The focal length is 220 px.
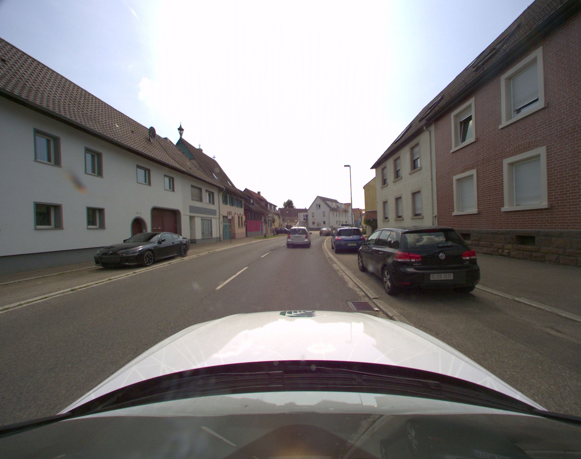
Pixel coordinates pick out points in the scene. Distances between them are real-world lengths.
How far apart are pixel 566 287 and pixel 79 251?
636 inches

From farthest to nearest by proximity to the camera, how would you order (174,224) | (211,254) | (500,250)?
(174,224), (211,254), (500,250)

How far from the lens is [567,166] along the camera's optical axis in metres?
6.02

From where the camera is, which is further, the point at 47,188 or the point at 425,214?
the point at 425,214

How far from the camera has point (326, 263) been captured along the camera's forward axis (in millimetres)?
9198

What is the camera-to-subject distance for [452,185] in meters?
10.5

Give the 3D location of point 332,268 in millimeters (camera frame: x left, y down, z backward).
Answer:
(-1440, 1479, -8132)

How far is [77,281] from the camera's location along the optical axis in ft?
21.4

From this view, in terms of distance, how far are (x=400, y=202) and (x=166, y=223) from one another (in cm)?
1756

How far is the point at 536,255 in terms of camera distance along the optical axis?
22.4 feet

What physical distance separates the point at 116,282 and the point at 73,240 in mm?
5493

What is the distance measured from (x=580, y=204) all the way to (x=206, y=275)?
10.9m

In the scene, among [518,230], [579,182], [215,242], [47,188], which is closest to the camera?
[579,182]

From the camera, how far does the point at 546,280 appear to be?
4.89 meters

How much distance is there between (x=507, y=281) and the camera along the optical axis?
197 inches

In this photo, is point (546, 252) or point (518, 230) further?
point (518, 230)

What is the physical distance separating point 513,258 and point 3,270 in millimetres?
17312

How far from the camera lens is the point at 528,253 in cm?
707

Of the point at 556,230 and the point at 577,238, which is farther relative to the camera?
the point at 556,230

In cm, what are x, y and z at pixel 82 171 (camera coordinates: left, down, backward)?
(979, -259, -1004)

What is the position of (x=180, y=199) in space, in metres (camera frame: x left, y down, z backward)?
(9.18, -2.25, -17.43)

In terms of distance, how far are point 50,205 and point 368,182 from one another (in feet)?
99.0

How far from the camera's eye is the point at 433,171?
1188 cm
